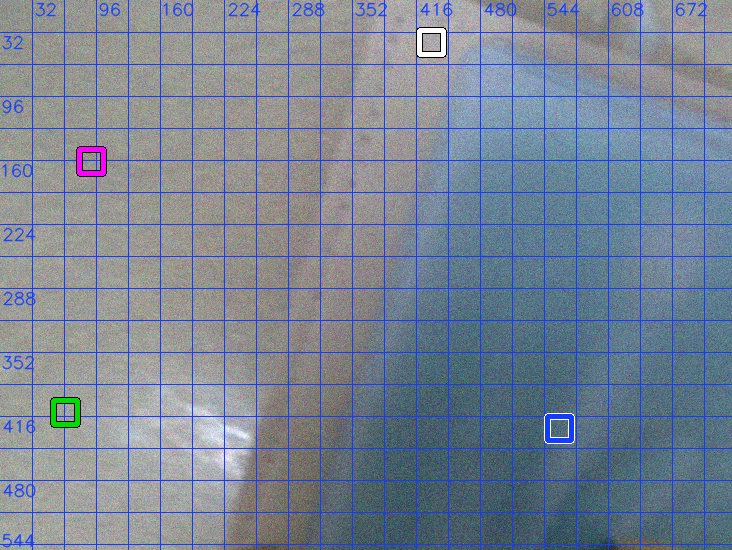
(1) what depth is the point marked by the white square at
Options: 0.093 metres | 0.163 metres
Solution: 0.093 metres
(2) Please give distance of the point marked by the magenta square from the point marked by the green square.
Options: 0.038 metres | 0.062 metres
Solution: 0.038 metres
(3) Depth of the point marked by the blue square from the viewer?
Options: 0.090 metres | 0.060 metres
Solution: 0.090 metres
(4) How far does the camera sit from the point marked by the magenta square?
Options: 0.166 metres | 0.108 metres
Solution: 0.108 metres
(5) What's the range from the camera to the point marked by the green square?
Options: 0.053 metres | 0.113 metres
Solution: 0.113 metres
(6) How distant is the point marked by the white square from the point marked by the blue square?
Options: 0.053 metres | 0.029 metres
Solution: 0.053 metres
